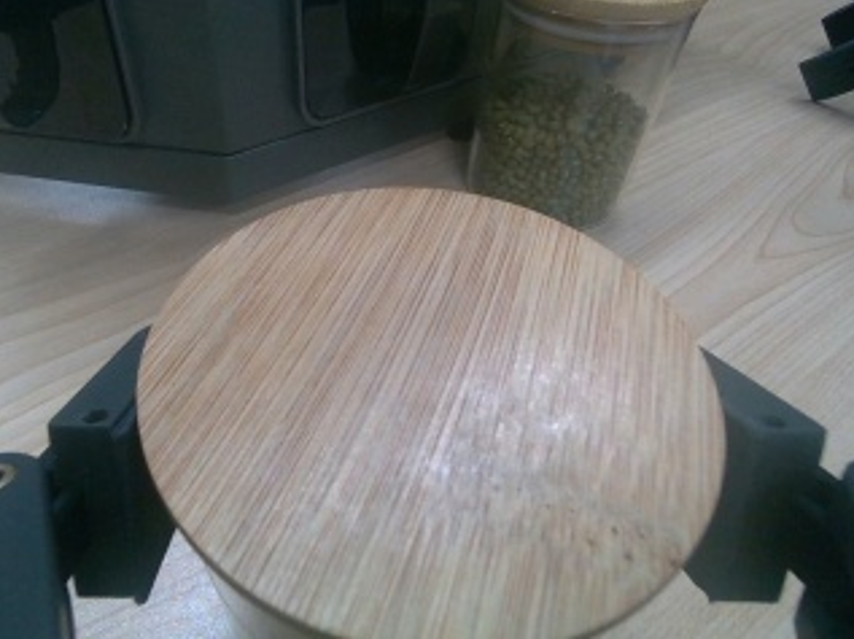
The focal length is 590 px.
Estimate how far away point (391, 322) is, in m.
0.070
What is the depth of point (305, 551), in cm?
5.3
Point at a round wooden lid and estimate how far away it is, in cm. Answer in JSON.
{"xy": [435, 432], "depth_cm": 6.1}
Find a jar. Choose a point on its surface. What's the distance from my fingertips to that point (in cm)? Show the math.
Where the fingertips would meet: at (402, 355), depth ≈ 11.4 cm
Jar: at (588, 49), depth ≈ 16.1 cm
Forward = object depth - fingertip depth = 16.1 - 11.4 = 4.7 cm
Right of the fingertips ≈ 5.6 cm
Down from the fingertips ≈ -8.2 cm
Straight-line distance = √(forward² + right² + down²) = √(4.7² + 5.6² + (-8.2)²) = 11.0 cm
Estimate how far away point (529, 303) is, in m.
0.073
